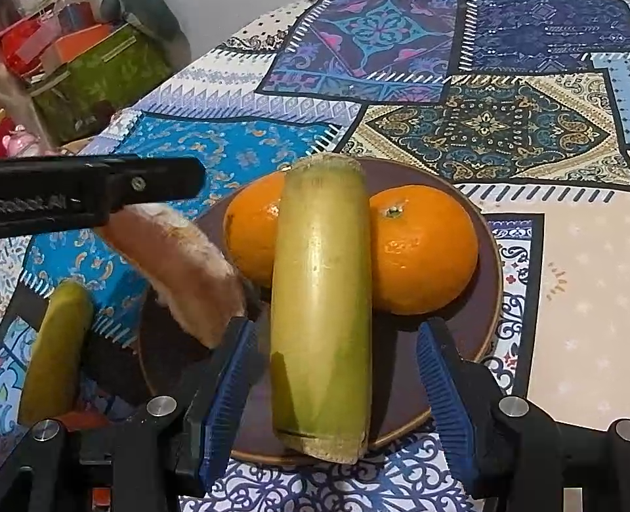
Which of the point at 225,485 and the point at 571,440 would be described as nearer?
the point at 571,440

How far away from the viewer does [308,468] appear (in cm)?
15.7

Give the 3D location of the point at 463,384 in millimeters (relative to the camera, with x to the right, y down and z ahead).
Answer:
(33, 30, 85)

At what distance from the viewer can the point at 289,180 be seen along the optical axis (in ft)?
0.538

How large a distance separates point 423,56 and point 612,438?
43.0cm

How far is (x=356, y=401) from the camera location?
0.134 m

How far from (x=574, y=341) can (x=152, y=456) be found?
179 millimetres

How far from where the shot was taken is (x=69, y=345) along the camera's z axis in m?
0.225

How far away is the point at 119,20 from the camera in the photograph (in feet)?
4.107

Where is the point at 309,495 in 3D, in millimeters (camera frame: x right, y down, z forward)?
(-3, 100, 148)

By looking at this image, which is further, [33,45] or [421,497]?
[33,45]

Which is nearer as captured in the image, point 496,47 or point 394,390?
point 394,390

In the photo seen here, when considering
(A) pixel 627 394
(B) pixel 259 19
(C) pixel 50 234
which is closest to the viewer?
(A) pixel 627 394

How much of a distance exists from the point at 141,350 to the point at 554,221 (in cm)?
24.3

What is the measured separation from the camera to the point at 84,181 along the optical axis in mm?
108

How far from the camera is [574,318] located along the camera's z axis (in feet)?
0.547

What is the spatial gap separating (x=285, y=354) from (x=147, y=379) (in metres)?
0.092

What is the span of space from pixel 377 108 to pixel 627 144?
23.5 centimetres

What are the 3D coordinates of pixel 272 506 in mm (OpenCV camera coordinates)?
(-19, 108, 150)

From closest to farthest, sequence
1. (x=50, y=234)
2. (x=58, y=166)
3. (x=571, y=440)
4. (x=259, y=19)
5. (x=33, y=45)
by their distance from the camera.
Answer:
1. (x=571, y=440)
2. (x=58, y=166)
3. (x=50, y=234)
4. (x=259, y=19)
5. (x=33, y=45)

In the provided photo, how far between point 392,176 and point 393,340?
4.15 inches

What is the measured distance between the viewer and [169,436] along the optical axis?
73 mm

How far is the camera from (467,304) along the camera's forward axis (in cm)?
17.7
